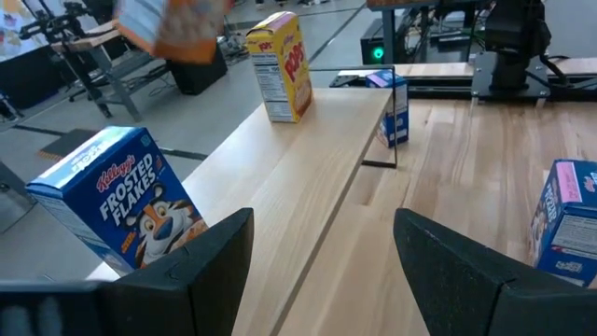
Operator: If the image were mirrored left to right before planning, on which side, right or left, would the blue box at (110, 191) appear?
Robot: right
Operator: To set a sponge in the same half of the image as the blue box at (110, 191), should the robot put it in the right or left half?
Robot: left
